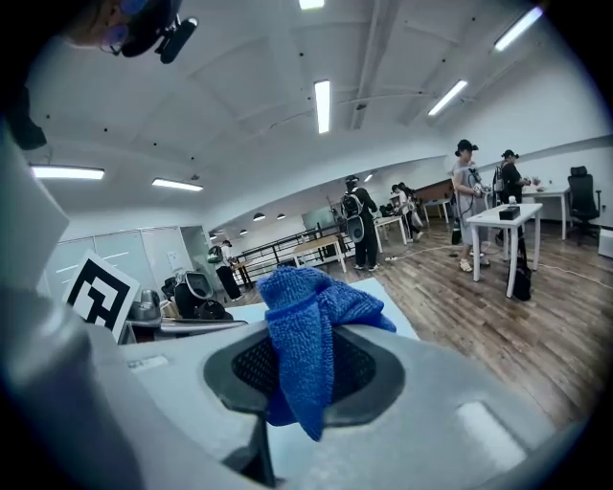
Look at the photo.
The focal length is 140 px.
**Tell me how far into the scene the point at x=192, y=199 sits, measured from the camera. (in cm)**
354.2 centimetres

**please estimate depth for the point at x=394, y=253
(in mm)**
2946 millimetres

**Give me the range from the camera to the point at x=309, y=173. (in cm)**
350.5 centimetres

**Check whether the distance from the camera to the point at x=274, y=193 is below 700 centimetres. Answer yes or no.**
yes

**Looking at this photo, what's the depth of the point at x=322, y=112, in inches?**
66.9 inches

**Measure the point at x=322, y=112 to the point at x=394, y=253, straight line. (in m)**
3.032 metres

